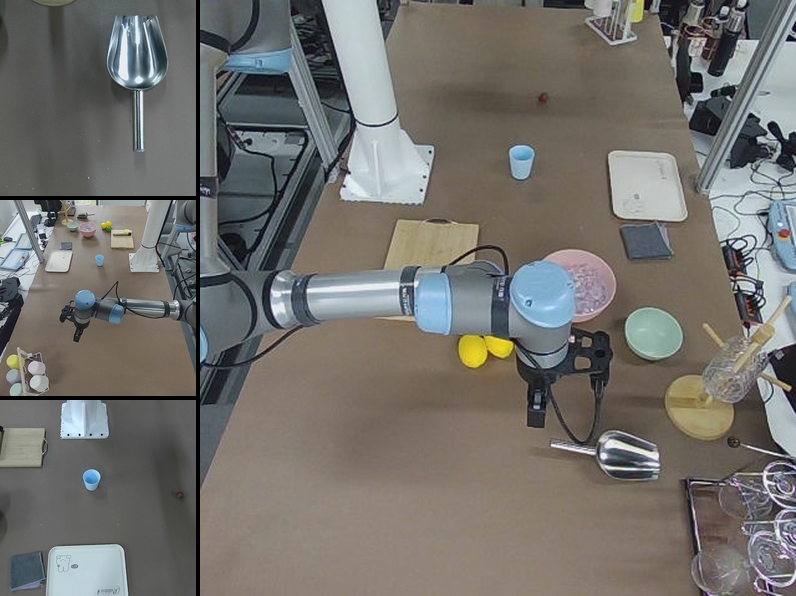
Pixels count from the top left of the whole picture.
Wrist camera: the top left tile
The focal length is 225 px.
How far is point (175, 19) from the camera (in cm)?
39.9
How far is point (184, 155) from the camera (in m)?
0.39
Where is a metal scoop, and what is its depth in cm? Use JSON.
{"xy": [138, 57], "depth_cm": 37.0}
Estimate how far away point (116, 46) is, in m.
0.37
